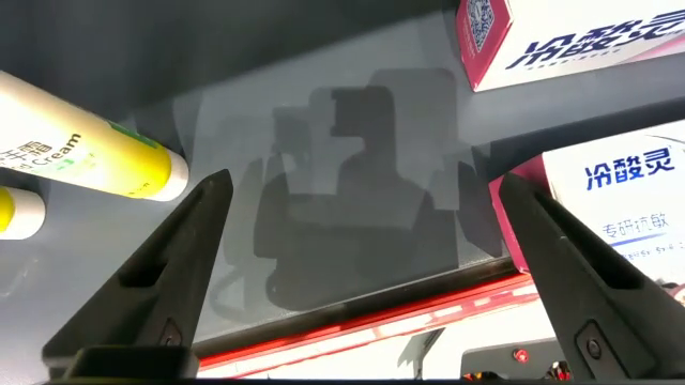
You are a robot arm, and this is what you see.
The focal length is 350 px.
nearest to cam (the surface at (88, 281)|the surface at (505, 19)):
the surface at (505, 19)
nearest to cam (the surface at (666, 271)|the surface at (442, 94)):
the surface at (666, 271)
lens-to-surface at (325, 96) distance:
19.2 cm
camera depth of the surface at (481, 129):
17.6 cm
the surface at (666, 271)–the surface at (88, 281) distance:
26.4 cm
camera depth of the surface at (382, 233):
17.4 cm
